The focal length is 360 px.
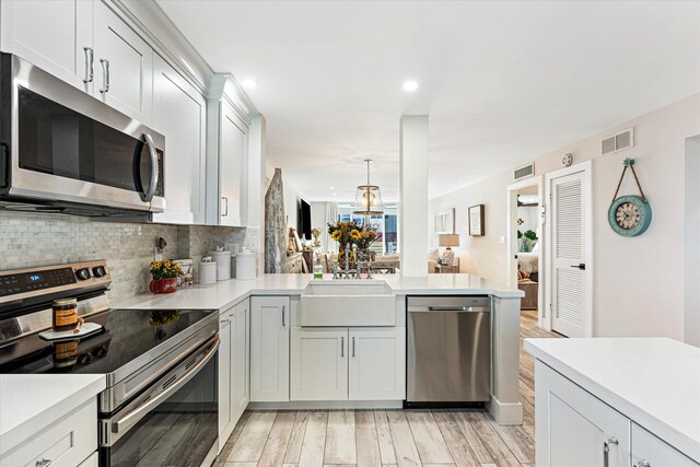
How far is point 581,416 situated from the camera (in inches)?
41.2

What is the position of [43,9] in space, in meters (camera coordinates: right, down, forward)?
(-0.97, -0.71, 1.12)

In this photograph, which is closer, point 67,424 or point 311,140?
point 67,424

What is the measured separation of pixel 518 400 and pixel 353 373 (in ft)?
3.80

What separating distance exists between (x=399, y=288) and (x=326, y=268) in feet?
15.2

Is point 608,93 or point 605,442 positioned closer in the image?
point 605,442

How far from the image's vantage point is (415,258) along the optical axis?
318 centimetres

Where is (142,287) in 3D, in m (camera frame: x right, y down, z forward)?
(-1.32, 0.34, 2.27)

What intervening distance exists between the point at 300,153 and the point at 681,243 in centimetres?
407

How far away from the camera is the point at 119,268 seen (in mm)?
2039

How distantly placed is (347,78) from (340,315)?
1.65 metres

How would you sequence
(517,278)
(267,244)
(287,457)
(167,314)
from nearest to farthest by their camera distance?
(167,314) < (287,457) < (267,244) < (517,278)

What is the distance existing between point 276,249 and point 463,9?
101 inches

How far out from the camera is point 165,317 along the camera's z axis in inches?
65.3

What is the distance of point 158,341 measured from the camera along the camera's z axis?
1.31m

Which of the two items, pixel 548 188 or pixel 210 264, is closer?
pixel 210 264

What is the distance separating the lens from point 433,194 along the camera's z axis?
9883 mm

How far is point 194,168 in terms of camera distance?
7.33 ft

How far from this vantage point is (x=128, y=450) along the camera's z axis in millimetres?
1090

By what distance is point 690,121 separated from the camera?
9.25 feet

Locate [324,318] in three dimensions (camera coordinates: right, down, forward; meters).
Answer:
(-0.18, 0.60, 2.49)

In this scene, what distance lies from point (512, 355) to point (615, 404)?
1.65 metres

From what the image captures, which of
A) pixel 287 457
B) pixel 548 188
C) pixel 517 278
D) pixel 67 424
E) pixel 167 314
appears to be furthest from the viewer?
pixel 517 278
